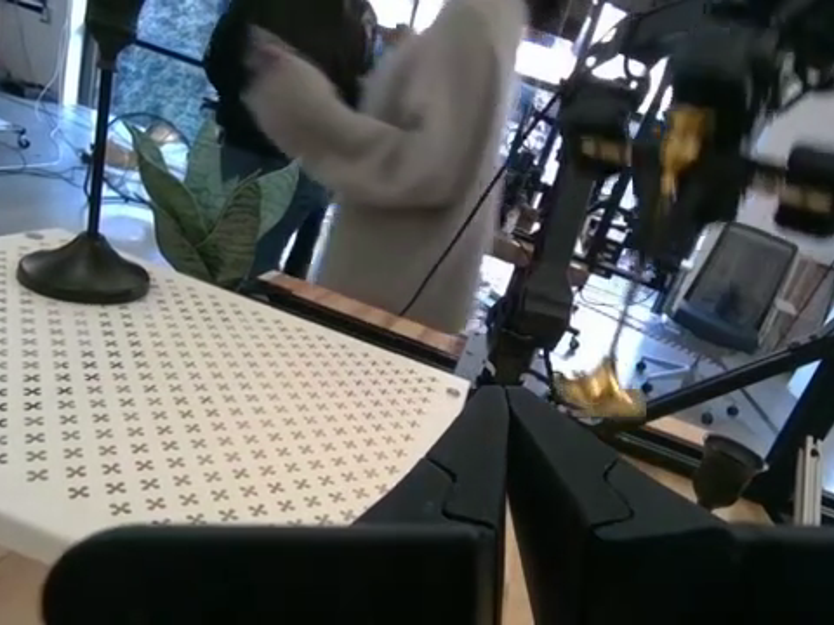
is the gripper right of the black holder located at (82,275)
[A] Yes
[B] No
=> A
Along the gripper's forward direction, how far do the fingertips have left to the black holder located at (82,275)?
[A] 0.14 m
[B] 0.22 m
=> B
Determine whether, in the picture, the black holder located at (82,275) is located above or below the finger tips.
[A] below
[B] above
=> B
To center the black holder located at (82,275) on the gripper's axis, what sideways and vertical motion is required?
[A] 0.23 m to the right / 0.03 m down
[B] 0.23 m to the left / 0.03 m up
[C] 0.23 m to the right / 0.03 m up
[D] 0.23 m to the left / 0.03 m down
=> D
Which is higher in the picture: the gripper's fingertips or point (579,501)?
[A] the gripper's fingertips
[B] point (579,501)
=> A
